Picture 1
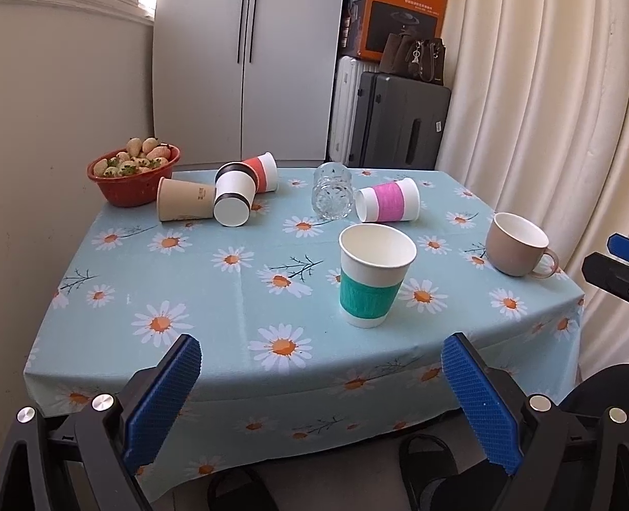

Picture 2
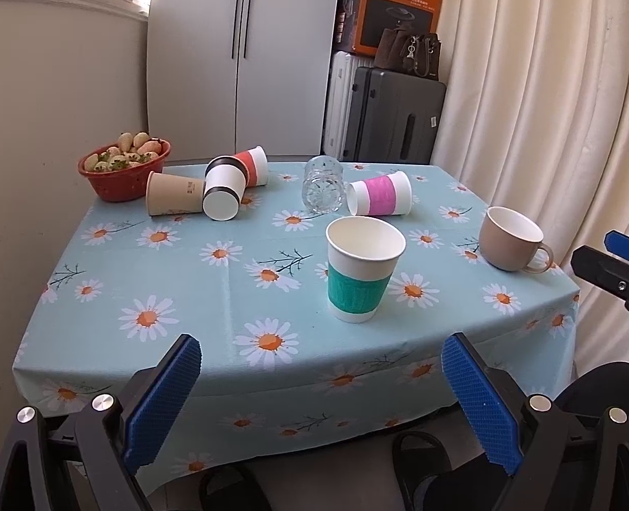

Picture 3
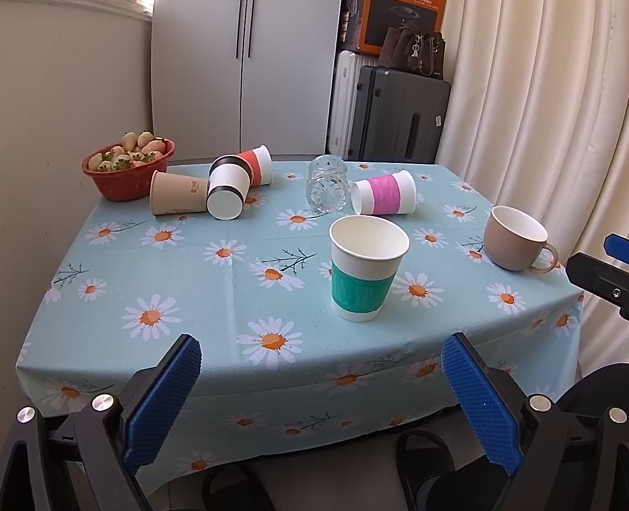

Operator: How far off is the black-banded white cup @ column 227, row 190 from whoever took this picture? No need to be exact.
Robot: about 43 cm
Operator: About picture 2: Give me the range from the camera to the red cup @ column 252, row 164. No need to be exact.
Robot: about 52 cm
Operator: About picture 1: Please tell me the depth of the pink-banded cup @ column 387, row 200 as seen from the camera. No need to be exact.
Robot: about 48 cm
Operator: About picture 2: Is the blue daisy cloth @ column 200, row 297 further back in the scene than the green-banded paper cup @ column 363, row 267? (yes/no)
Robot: yes
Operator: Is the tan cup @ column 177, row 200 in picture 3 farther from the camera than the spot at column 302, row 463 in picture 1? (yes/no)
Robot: no
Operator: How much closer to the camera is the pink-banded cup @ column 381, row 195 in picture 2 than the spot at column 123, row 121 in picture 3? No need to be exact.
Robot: 66 cm
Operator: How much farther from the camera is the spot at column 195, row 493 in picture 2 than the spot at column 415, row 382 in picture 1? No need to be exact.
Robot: 10 cm
